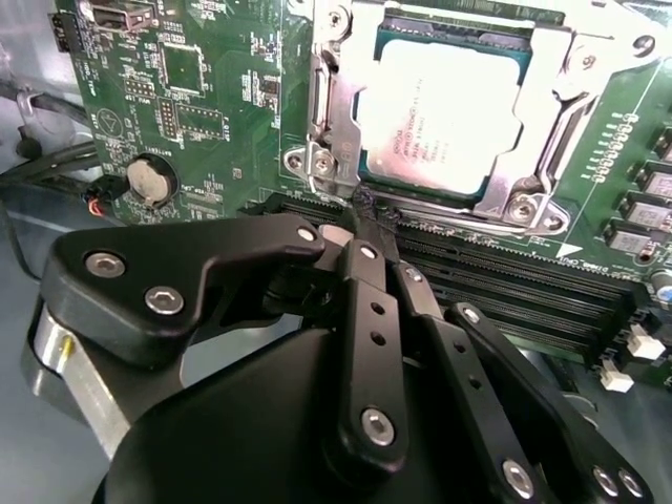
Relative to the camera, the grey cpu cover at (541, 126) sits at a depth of 12 centimetres.
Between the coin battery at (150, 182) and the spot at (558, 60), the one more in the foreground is the spot at (558, 60).
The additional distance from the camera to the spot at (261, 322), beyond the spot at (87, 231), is 3 centimetres.
